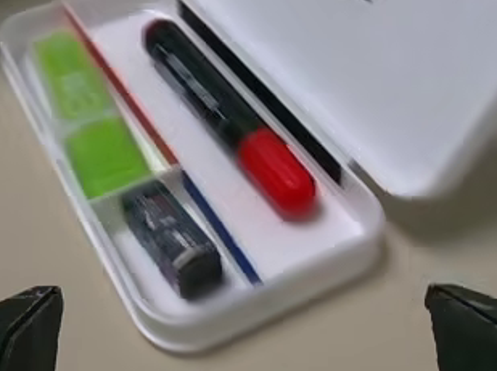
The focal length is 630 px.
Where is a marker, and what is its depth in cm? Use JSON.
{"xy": [240, 129], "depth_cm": 23.1}
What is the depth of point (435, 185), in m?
0.195
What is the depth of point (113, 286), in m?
0.211
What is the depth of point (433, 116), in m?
0.199
